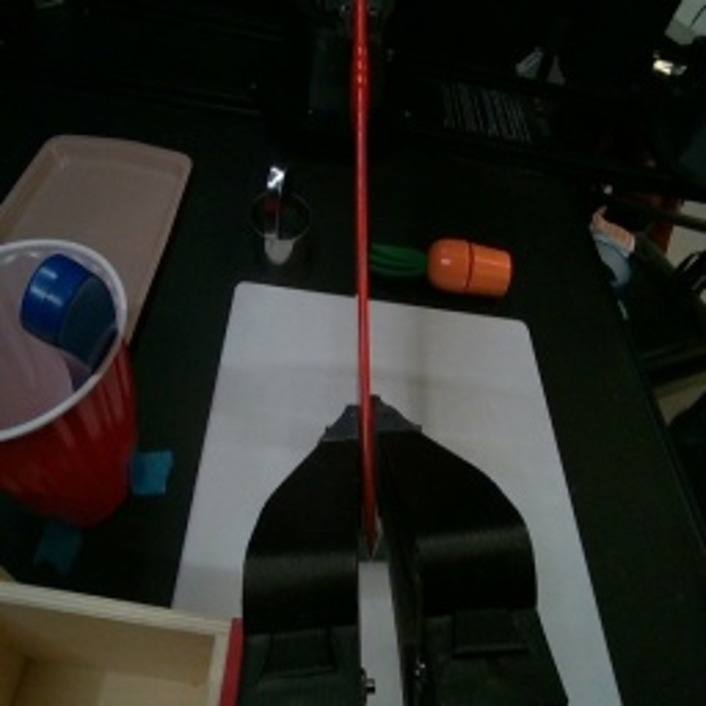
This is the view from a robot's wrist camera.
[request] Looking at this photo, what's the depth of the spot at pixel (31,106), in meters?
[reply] 0.439 m
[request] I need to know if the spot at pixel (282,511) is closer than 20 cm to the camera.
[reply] yep
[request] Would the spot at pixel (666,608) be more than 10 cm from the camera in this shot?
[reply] yep
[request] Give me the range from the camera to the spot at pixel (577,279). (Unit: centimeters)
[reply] 39.0 cm
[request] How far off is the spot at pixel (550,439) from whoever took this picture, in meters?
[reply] 0.293 m
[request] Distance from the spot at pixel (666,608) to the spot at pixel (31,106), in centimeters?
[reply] 63.0 cm
